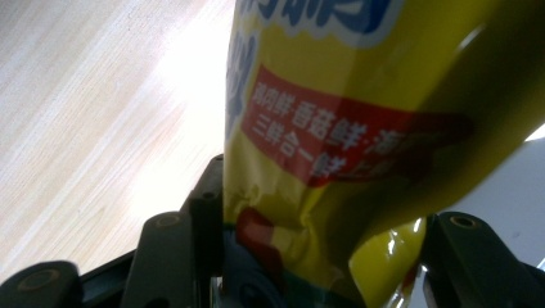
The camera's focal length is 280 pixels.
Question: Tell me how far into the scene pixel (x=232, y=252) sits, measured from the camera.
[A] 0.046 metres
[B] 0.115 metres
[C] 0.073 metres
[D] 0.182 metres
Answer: C

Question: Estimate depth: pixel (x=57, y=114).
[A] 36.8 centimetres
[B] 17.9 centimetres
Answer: B

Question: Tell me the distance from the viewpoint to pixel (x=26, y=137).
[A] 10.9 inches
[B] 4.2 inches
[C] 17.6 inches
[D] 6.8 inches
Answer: D

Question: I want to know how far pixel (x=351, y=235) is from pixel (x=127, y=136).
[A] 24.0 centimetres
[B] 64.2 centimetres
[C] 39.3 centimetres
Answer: A

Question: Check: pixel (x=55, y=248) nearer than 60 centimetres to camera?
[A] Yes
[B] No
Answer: A

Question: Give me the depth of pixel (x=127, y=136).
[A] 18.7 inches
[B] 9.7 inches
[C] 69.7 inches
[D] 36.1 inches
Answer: B

